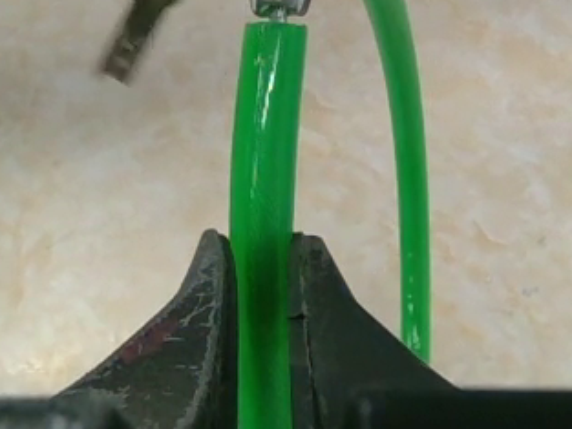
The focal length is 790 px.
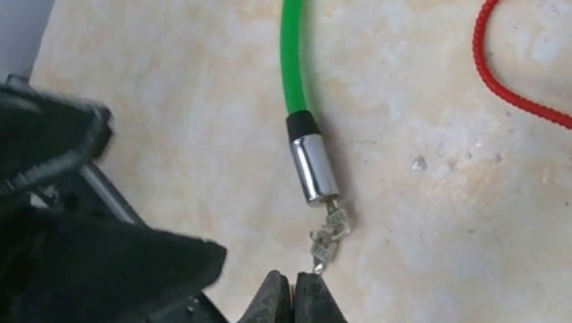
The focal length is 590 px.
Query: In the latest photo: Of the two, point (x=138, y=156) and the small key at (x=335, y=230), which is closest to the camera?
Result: the small key at (x=335, y=230)
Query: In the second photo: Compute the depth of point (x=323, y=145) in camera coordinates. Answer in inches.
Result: 13.9 inches
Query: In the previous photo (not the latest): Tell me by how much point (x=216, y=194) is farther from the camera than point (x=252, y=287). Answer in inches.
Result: 15.5 inches
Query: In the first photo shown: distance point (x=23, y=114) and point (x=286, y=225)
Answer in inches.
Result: 17.4 inches
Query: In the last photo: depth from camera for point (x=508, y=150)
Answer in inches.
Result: 11.1 inches
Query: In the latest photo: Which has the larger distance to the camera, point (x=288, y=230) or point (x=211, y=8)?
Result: point (x=211, y=8)
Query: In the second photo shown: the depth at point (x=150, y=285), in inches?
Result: 7.2 inches
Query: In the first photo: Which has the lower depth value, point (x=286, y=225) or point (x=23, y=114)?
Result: point (x=286, y=225)
